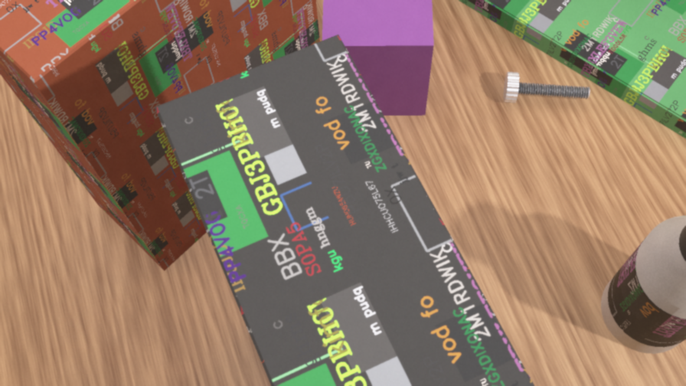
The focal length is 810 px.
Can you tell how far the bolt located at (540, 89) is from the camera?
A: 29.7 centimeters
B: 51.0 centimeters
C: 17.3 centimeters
B

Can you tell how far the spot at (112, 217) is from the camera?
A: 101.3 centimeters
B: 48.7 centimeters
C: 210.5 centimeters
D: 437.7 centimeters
B

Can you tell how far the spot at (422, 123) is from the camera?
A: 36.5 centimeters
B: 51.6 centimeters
B

